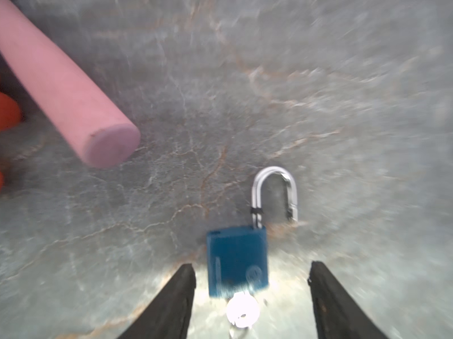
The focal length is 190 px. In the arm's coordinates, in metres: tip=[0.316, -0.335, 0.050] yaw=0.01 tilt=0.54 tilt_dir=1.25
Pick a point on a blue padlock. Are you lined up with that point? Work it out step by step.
Blue padlock: at (237, 257)
Spot straight below the gripper: (240, 259)
Offset right in the image ≈ -0.002 m
Offset up in the image ≈ 0.001 m
Image right, in the arm's axes = (cos(yaw), sin(yaw)) = (cos(0.01), sin(0.01)) = (1.000, 0.010)
Image up, in the arm's axes = (-sin(yaw), cos(yaw)) = (-0.010, 1.000)
Move = offset right × image right + offset up × image up = -0.002 × (1.000, 0.010) + 0.001 × (-0.010, 1.000) = (-0.002, 0.001) m
Target = tip + move = (0.316, -0.335) + (-0.002, 0.001) = (0.314, -0.334) m
Length of the move = √((-0.002)² + 0.001²) = 0.002 m
Lined up (within 0.02 m)? 0.002 < 0.02, so yes
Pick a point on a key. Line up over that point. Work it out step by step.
Key: at (243, 308)
Spot straight below the gripper: (240, 259)
Offset right in the image ≈ 0.003 m
Offset up in the image ≈ -0.032 m
Image right, in the arm's axes = (cos(yaw), sin(yaw)) = (cos(0.01), sin(0.01)) = (1.000, 0.010)
Image up, in the arm's axes = (-sin(yaw), cos(yaw)) = (-0.010, 1.000)
Move = offset right × image right + offset up × image up = 0.003 × (1.000, 0.010) + (-0.032) × (-0.010, 1.000) = (0.003, -0.032) m
Target = tip + move = (0.316, -0.335) + (0.003, -0.032) = (0.319, -0.367) m
Length of the move = √(0.003² + (-0.032)²) = 0.032 m
Lined up before the move (within 0.02 m)? 0.032 ≥ 0.02, so no
